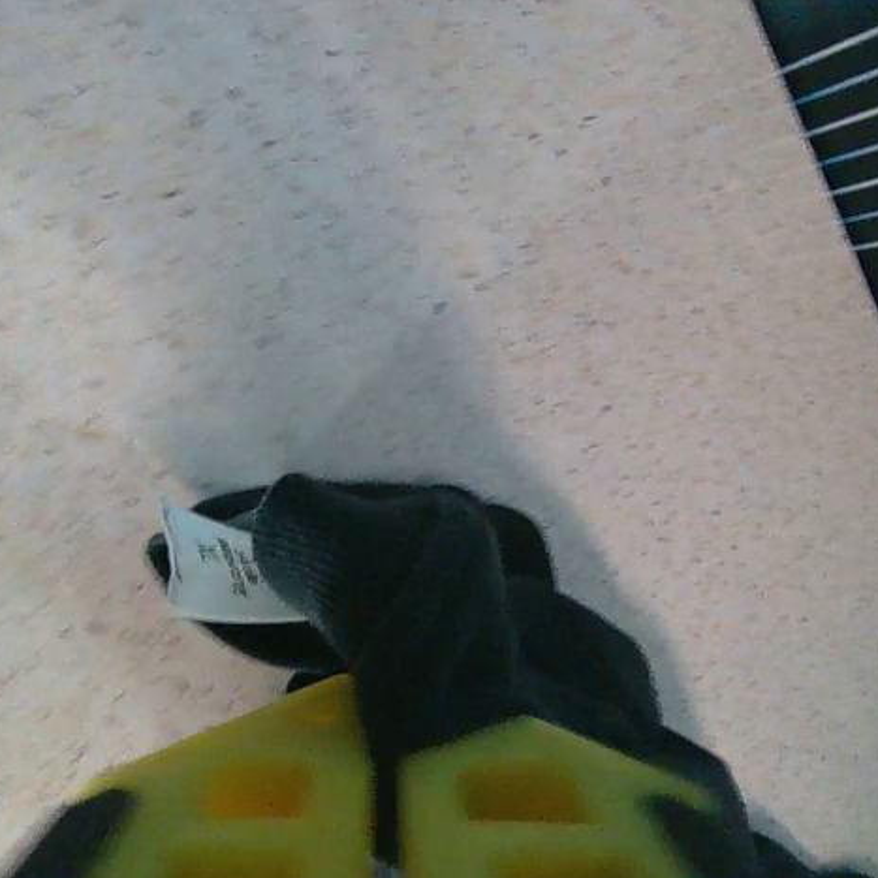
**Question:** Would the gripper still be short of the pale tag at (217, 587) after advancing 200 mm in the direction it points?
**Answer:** nope

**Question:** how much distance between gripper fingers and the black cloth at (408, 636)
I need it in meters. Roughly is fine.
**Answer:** about 0.02 m

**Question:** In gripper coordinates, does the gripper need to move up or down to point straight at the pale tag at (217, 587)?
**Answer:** down

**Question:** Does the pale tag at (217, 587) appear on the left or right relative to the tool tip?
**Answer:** left

